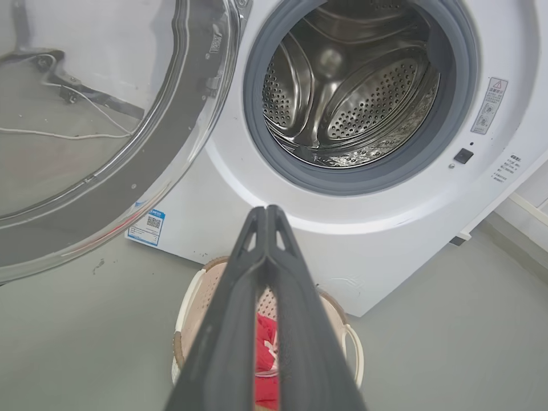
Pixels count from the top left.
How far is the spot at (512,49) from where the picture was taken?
The spot at (512,49) sits about 14.4 inches away.
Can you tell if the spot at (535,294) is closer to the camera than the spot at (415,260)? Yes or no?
No.
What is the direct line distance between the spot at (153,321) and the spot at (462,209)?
They're about 24.5 inches apart.
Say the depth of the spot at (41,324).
Looks like 18.8 inches.
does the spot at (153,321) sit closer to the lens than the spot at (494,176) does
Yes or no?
No.
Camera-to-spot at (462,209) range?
Somewhere near 19.9 inches.
